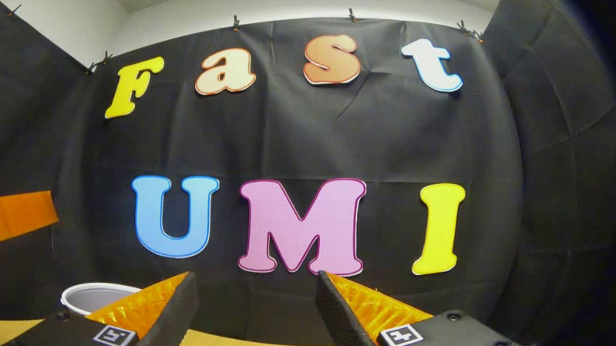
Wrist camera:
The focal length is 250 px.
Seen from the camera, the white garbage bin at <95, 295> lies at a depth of 35.1 cm.
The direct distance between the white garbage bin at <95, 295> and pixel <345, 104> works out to 90.4 cm.
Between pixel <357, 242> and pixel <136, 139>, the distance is 83.4 cm.
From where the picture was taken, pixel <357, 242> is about 63.7 cm away.
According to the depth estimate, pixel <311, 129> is 70.1 cm from the camera.
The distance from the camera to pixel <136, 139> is 72.6 cm.
